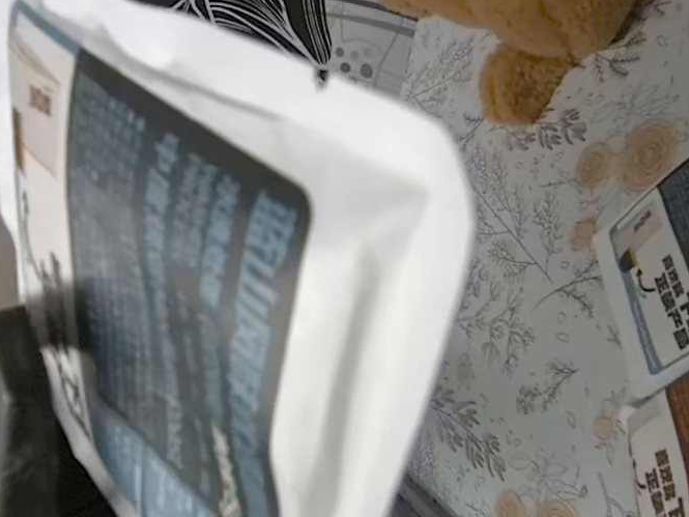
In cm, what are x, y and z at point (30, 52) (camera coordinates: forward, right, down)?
(11.3, -5.4, -3.3)

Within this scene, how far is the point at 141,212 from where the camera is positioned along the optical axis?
91 mm

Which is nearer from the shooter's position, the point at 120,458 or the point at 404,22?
the point at 120,458

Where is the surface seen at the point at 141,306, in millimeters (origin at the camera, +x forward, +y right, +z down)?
(96, -29, 6)

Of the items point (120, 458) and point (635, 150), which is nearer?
point (120, 458)

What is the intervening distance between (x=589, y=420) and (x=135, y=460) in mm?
334

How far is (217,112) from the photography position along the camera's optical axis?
0.252 ft

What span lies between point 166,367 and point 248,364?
0.021 metres

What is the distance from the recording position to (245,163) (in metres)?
0.074

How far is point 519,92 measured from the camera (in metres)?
0.482

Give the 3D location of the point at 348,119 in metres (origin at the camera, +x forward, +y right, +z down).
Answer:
(0.064, 0.000, -0.012)

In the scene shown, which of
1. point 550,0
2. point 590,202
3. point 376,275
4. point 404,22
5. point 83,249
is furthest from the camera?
point 404,22

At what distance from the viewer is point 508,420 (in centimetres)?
45.5

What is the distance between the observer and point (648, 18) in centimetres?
41.8

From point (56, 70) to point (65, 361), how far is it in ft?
0.163

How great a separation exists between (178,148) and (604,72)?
0.414 meters

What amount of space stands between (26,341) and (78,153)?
43 millimetres

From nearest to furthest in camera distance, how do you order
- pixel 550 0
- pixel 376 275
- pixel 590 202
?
pixel 376 275, pixel 550 0, pixel 590 202

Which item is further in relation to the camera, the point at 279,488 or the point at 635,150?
the point at 635,150

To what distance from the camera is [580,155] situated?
1.469 feet

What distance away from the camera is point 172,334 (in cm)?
9.1

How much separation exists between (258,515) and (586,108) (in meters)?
0.419

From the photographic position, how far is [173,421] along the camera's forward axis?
0.096 meters
